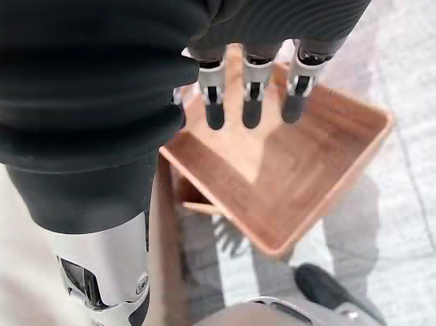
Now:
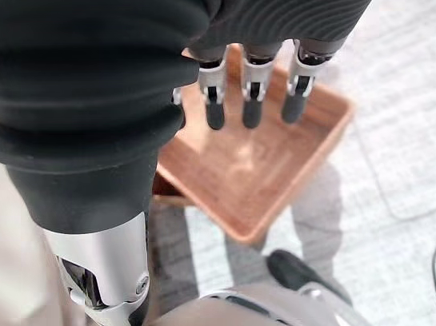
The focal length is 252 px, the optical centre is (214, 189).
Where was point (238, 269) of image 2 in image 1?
[264, 280]
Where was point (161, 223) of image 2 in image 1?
[188, 229]
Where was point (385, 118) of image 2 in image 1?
[426, 130]
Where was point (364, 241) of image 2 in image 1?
[401, 260]
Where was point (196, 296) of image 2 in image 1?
[222, 303]
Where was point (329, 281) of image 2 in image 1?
[362, 301]
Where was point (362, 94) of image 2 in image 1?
[401, 104]
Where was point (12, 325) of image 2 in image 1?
[51, 324]
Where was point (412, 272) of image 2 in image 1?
out of view
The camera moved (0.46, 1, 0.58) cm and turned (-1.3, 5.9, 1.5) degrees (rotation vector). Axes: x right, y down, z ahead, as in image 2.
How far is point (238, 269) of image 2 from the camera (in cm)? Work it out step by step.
Same point in image 1: (264, 280)
Lens distortion: small
Corrected for the turn = (264, 280) rotated by (1.3, -5.9, -1.5) degrees = (239, 271)
Parallax in y = 271 − 269 = 2 px, too small to triangulate
Estimated depth ≈ 58.5 cm
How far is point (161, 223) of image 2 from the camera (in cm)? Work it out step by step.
Same point in image 1: (188, 229)
Lens distortion: small
Corrected for the turn = (188, 229) rotated by (1.3, -5.9, -1.5) degrees = (163, 225)
Parallax in x = 163 − 161 = 2 px, too small to triangulate
Estimated depth ≈ 66.1 cm
